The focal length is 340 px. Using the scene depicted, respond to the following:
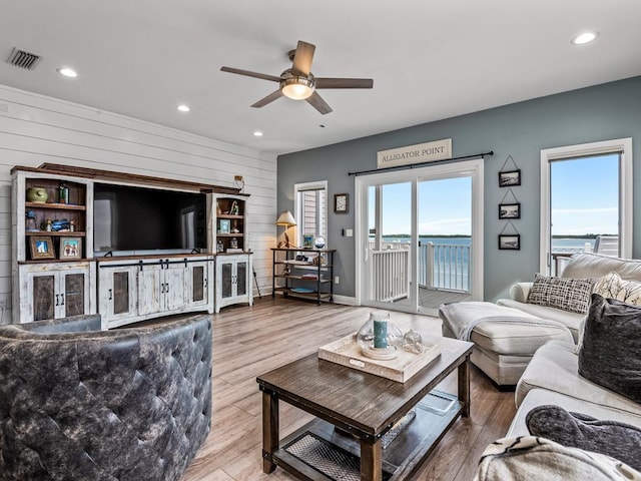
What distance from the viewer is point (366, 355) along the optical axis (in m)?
1.70

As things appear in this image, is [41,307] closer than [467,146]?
Yes

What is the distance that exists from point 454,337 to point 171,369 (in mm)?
2373

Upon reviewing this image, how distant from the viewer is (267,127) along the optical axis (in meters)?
4.82

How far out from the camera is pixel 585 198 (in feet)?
12.1

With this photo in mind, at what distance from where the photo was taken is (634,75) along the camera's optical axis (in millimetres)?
3268

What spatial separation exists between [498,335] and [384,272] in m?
3.00

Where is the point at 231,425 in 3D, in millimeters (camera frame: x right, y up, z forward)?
(-530, -1105, 2004)

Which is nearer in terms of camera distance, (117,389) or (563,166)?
(117,389)

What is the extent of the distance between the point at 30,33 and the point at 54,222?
1.92 meters

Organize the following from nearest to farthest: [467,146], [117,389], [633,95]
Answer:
[117,389], [633,95], [467,146]

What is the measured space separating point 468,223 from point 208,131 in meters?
3.97

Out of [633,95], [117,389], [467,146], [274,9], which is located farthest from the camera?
[467,146]

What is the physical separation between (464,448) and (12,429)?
6.58ft

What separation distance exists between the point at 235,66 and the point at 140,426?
2.95 meters

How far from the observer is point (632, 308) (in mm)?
1450

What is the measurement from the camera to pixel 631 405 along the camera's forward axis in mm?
1329

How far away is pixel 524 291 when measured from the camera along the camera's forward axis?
3.25 meters

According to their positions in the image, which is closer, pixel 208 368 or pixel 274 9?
pixel 208 368

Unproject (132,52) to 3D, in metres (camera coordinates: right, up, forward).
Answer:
(-1.60, 1.60, 2.85)

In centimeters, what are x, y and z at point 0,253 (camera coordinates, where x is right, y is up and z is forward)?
(-335, -13, 351)

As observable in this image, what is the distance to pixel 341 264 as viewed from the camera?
5.64 metres

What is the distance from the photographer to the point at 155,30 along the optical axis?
2.55 m
